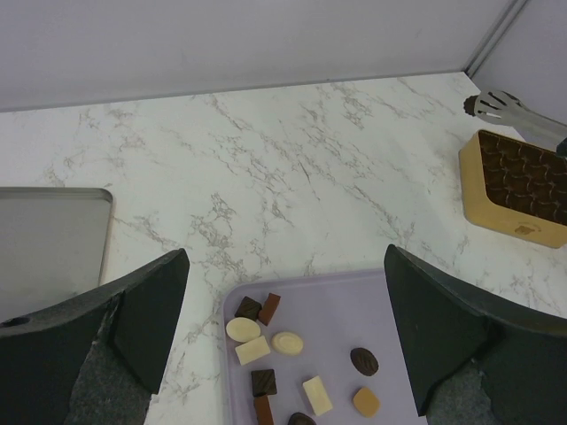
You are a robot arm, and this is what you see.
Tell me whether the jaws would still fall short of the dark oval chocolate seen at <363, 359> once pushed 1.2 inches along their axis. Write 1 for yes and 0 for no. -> 1
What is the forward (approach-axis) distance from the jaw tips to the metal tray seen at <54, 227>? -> 7.4 inches forward.
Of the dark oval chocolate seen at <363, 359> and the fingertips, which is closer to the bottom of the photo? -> The dark oval chocolate seen at <363, 359> is closer to the bottom edge than the fingertips.
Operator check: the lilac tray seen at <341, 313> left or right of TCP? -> Right, as far as I can tell.
